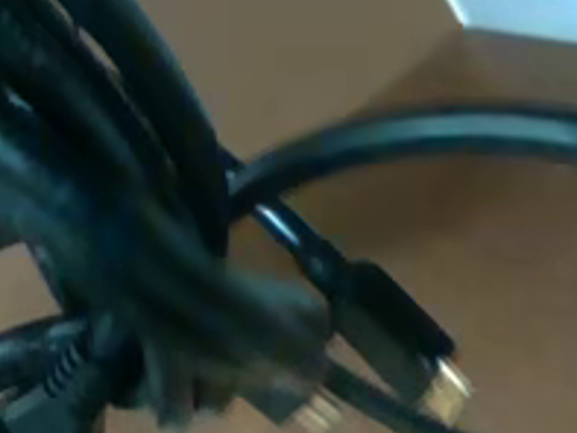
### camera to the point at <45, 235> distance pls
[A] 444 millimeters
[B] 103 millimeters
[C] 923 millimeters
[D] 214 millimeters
B

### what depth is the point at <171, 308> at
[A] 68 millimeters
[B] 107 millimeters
B

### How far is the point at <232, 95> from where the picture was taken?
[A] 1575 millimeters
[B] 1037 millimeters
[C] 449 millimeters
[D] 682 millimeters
B

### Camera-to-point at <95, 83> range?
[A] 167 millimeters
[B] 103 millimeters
B

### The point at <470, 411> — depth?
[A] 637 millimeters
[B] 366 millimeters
A

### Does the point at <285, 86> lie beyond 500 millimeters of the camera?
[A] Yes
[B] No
A

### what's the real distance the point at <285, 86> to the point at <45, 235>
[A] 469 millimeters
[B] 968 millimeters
B

